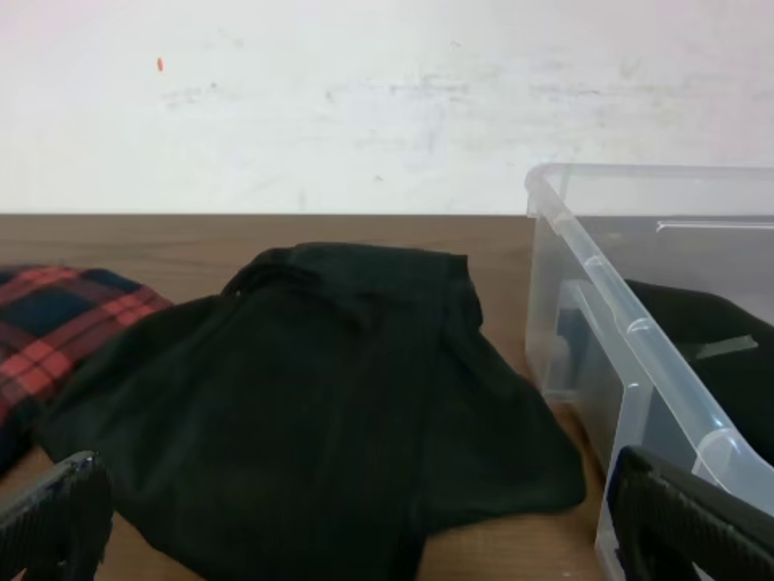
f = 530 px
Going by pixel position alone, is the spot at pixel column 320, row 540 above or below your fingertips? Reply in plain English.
The spot at pixel column 320, row 540 appears below the fingertips in the frame.
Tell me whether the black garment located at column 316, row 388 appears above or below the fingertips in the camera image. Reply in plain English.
In the camera image, the black garment located at column 316, row 388 is above the fingertips.
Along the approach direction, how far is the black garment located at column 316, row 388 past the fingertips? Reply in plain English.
Looking down the gripper's axis, the fingertips are behind the black garment by 16.9 cm.
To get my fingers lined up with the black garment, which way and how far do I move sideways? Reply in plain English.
The side offset from the fingertips to the black garment works out to 1.8 cm to the left.
